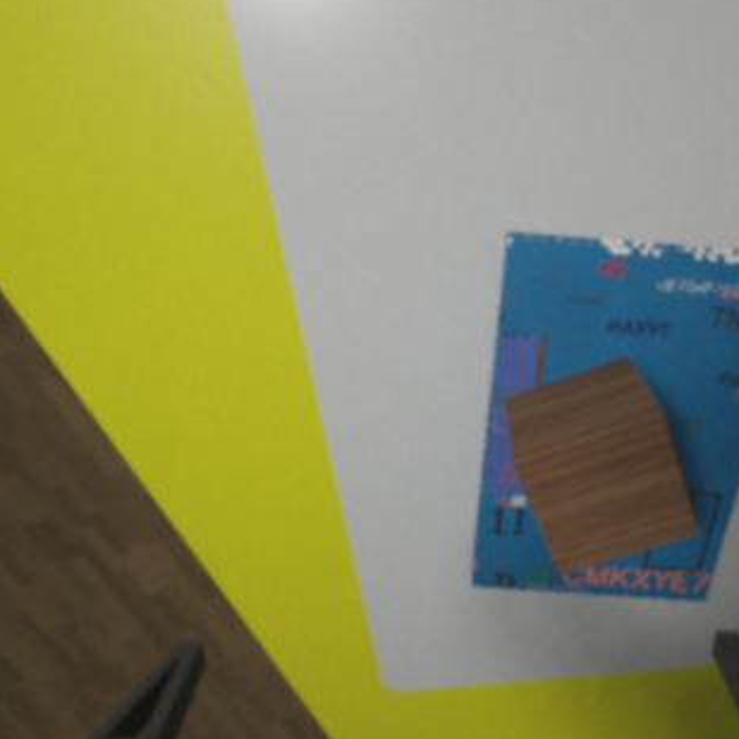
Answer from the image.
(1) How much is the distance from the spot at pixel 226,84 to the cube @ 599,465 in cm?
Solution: 20.1 centimeters
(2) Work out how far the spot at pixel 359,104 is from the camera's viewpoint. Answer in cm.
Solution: 26.4 centimeters
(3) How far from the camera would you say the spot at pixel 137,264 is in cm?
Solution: 30.2 centimeters
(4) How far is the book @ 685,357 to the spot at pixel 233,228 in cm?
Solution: 19.8 centimeters
